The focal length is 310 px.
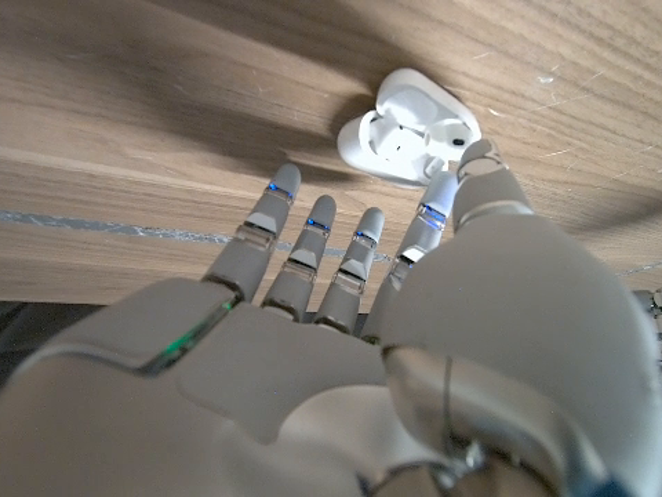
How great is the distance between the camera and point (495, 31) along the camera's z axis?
0.391 ft

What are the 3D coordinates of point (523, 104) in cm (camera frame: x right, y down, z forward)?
(9.7, -6.7, 15.1)

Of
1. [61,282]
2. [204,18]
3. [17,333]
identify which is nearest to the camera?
[204,18]

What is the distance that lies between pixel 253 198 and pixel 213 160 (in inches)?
1.60

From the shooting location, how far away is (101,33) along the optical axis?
0.121 m

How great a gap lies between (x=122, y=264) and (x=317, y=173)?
0.797 ft

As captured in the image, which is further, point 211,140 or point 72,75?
point 211,140

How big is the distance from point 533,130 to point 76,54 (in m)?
0.215

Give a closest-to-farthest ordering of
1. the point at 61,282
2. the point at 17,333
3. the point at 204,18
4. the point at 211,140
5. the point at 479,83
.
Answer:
the point at 204,18
the point at 479,83
the point at 211,140
the point at 61,282
the point at 17,333

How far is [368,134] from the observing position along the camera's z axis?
142mm

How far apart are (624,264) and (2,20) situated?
0.580 m

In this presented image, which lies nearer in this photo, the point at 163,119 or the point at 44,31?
the point at 44,31

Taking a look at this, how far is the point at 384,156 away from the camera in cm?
14.4

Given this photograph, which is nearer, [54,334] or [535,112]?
[535,112]

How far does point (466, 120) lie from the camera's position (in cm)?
13.6

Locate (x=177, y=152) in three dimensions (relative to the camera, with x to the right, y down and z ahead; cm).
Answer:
(-8.5, -4.9, 17.8)

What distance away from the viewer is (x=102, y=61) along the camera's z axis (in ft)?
0.427

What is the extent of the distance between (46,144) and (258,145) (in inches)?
4.25

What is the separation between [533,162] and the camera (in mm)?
192

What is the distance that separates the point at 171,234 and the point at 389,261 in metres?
0.213

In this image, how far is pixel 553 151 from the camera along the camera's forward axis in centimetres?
18.3

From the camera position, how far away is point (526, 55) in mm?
128

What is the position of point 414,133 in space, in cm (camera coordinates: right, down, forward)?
(3.8, -4.8, 13.8)
